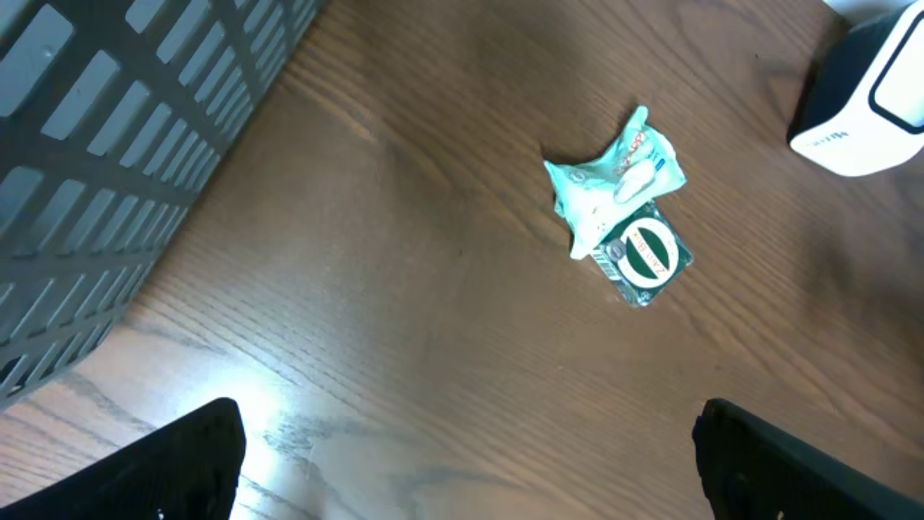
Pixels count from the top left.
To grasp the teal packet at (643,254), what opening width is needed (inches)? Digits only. 2.6
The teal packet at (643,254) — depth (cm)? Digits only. 37.5
